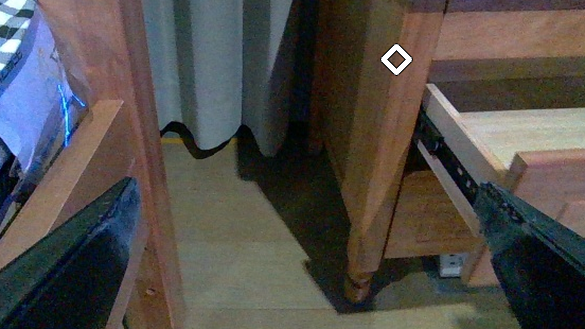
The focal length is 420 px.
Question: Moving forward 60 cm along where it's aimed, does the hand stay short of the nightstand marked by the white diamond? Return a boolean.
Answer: false

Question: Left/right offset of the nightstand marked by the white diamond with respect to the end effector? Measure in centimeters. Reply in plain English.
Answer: About 11.3 cm right.

